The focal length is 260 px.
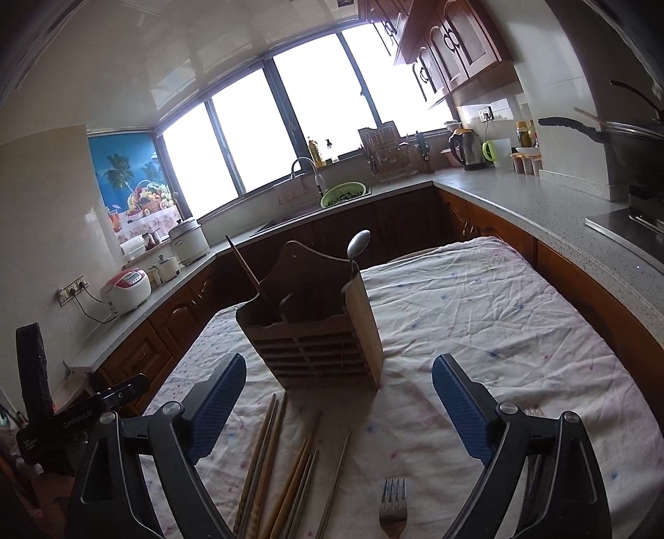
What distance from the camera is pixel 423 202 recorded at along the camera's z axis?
49.62 inches

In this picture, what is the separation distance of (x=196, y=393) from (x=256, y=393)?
30.8 centimetres

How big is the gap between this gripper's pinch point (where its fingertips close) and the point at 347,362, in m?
0.160

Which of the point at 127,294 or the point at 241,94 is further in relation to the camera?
the point at 241,94

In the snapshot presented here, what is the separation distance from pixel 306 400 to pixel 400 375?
0.127 meters

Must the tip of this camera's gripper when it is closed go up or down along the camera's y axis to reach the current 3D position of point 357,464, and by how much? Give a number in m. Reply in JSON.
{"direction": "down", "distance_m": 0.143}

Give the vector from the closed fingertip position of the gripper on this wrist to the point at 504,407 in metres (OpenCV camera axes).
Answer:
(0.056, 0.006, -0.063)

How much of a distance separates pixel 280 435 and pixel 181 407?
0.246 m

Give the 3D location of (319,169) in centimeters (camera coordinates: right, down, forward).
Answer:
(-13.6, -85.8, 176.5)

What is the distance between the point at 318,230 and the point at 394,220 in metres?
0.425

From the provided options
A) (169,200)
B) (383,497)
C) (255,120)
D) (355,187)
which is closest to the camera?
(383,497)

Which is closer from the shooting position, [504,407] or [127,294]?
[504,407]

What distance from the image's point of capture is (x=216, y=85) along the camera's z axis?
159.8 cm

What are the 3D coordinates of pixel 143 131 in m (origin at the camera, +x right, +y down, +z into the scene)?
(-1.927, -1.523, 1.636)

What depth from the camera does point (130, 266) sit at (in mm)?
1369

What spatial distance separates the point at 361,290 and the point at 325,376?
11.8cm

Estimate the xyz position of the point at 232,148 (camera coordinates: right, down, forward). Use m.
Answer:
(-0.952, -1.234, 1.942)

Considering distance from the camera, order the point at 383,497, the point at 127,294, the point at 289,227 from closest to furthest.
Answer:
the point at 383,497 < the point at 127,294 < the point at 289,227

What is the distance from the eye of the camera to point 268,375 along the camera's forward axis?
15.08 inches

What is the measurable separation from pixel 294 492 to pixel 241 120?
8.099ft

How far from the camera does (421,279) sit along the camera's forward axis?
47.9 centimetres

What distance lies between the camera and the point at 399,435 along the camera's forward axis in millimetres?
225

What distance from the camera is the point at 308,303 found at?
11.75 inches

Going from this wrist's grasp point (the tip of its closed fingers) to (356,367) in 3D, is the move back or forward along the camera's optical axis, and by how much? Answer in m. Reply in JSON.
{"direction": "forward", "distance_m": 0.154}

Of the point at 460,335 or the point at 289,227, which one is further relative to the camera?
the point at 289,227

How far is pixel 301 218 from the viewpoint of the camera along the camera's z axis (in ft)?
4.669

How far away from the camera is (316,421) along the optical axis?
10.80 inches
